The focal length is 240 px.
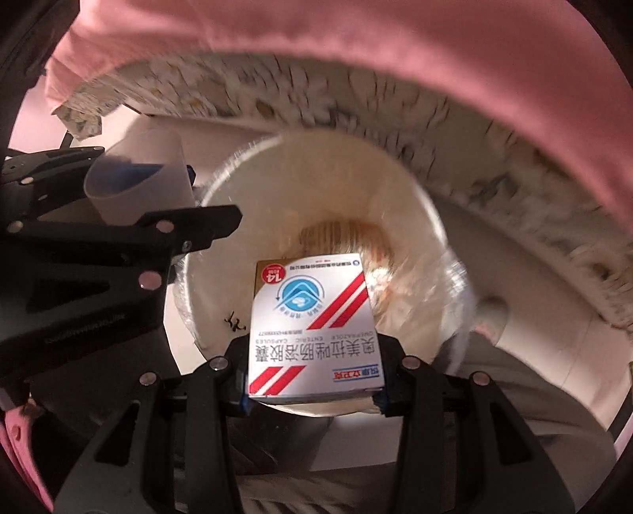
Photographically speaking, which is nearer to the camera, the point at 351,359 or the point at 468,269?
the point at 351,359

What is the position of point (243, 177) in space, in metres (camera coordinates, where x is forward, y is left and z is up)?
(0.208, 0.065, 0.075)

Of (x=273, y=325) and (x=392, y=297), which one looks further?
(x=392, y=297)

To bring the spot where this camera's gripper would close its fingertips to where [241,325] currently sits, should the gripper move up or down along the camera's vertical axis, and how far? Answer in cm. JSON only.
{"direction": "down", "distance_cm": 4.1}

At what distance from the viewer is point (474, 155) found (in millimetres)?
118

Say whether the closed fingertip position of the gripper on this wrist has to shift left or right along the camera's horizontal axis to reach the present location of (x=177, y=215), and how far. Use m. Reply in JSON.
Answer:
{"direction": "left", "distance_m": 0.049}

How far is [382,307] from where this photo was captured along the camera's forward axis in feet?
1.301

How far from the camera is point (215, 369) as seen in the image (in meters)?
0.069

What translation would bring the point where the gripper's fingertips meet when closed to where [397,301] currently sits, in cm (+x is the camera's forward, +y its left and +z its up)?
(20.8, -12.2, -2.6)

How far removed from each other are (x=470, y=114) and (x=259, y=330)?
14.2 cm

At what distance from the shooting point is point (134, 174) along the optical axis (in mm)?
90

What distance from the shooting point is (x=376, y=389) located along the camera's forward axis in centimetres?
6.4

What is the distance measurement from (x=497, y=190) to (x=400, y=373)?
0.143m

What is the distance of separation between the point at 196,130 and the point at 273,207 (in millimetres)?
499

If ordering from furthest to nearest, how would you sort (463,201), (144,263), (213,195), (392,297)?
(392,297), (213,195), (463,201), (144,263)

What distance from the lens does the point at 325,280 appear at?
0.289 ft

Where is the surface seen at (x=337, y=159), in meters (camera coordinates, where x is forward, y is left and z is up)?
(0.202, -0.021, 0.089)

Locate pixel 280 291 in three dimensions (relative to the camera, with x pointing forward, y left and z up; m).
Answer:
(0.087, 0.012, -0.011)

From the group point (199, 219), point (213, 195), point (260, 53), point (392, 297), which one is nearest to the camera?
point (199, 219)

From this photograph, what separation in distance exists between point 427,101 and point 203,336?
0.847 feet

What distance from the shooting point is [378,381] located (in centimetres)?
6.5

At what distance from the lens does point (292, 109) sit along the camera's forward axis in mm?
173

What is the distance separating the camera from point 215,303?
24.0cm

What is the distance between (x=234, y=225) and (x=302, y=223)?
27.2 cm

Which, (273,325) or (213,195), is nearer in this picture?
(273,325)

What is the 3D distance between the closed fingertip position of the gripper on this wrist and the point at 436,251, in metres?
0.110

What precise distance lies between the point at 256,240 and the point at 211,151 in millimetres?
396
